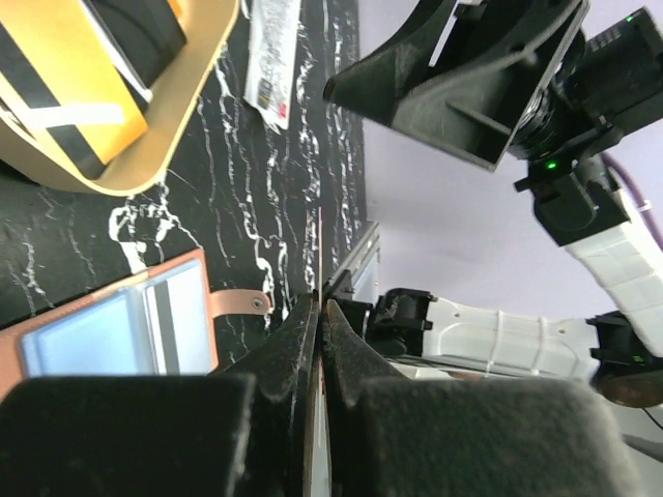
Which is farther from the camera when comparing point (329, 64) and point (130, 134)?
point (329, 64)

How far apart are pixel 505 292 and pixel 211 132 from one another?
66.7 centimetres

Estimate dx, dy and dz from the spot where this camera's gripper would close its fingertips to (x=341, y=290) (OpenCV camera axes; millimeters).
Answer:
(29, 43, 493)

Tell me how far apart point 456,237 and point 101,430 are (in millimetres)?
791

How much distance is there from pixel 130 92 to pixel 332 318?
0.18 metres

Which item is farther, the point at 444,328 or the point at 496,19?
the point at 444,328

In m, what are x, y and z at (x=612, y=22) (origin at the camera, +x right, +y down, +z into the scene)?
(0.394, -0.313, 0.548)

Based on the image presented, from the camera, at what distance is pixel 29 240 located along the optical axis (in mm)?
195

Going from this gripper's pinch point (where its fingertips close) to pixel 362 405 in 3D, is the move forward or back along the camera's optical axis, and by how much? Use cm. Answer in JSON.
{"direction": "back", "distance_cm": 11.7}

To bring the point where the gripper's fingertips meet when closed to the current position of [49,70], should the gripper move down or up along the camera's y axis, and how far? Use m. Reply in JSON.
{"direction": "up", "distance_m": 0.099}

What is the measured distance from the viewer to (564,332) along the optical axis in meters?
0.47

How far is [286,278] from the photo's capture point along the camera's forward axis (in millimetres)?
468

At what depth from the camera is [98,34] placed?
0.649 feet

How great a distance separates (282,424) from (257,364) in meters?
0.04

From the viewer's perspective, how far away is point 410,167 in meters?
0.74

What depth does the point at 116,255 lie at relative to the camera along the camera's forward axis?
24.4cm

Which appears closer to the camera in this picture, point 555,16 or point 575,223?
point 555,16

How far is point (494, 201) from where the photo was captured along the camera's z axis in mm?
715

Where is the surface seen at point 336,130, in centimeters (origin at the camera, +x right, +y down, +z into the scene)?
(1.7, -17.1, 57.8)

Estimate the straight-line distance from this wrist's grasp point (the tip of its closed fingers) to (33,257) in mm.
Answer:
150

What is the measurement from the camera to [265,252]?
41.7 cm

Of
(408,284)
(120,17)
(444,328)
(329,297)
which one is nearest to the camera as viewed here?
(120,17)

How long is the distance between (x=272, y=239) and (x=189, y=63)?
21.2cm

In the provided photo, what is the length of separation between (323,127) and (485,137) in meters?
0.33

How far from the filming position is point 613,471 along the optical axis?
3.0cm

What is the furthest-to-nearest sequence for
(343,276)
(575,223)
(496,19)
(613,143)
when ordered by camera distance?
(343,276), (575,223), (613,143), (496,19)

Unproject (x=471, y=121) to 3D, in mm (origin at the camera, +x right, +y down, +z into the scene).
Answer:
(83, -73, 228)
